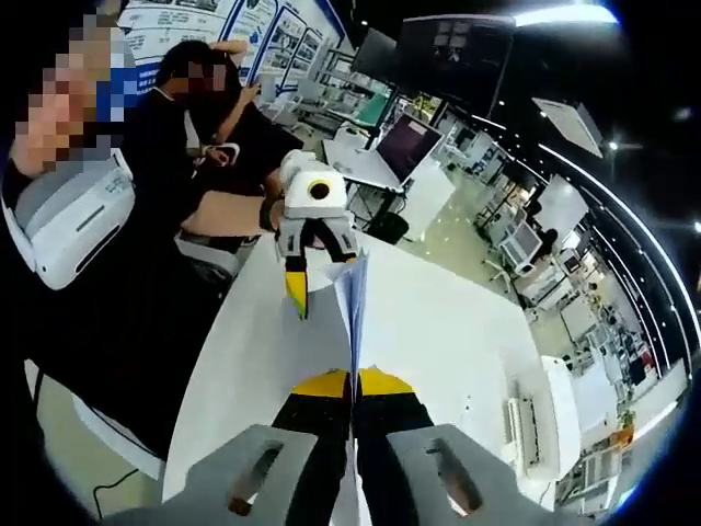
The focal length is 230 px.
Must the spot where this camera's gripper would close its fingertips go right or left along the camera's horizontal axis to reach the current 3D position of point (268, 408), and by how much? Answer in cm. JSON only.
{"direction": "left", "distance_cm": 14.3}

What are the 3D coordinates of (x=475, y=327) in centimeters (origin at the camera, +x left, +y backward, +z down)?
(-41.5, -67.1, 20.2)

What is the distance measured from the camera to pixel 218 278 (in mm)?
542

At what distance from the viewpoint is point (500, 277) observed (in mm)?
3147

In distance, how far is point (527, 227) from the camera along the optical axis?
7.230ft

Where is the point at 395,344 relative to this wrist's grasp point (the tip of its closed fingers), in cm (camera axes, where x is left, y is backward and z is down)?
(-9.0, -37.0, 12.3)

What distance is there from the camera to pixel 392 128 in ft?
2.84

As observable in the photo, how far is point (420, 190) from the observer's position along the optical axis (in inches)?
78.58

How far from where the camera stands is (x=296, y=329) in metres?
0.42

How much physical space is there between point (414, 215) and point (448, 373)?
6.272 ft

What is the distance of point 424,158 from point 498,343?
68.4cm

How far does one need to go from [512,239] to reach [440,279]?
8.198 feet

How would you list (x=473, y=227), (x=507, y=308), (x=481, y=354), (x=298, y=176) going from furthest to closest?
1. (x=473, y=227)
2. (x=507, y=308)
3. (x=481, y=354)
4. (x=298, y=176)

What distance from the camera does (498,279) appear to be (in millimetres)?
3075

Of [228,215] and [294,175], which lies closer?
[294,175]

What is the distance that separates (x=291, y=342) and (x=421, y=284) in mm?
445

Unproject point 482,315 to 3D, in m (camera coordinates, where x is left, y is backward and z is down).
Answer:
(-0.480, -0.736, 0.178)

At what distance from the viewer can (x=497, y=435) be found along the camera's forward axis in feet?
1.32

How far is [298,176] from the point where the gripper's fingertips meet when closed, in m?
0.21

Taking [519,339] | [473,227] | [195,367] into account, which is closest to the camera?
[195,367]

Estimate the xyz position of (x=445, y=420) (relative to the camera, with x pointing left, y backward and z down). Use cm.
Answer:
(-21.0, -40.1, 34.4)

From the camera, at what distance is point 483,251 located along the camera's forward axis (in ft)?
11.74

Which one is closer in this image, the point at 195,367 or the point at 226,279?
the point at 195,367

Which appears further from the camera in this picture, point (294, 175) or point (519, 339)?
point (519, 339)

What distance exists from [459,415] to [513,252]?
2.75 m

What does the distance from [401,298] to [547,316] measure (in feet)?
15.21

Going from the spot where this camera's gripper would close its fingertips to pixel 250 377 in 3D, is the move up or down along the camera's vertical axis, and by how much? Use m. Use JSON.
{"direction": "down", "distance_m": 0.128}
